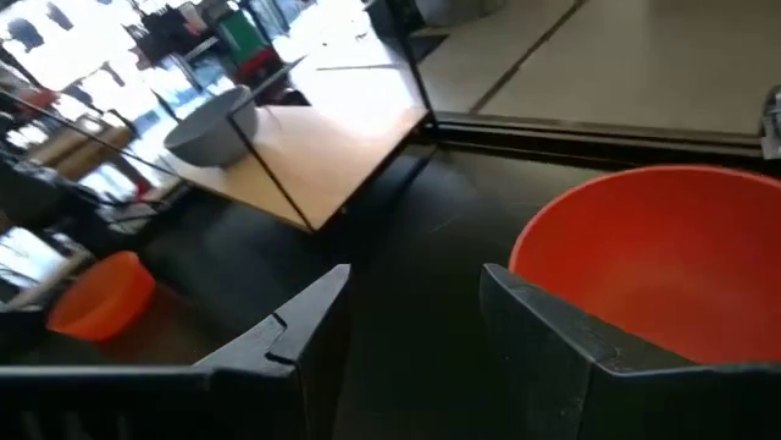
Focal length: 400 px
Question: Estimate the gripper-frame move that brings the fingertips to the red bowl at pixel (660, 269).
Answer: right by 6.0in / down by 2.1in / forward by 4.5in

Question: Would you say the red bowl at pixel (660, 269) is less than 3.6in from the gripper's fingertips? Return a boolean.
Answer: false

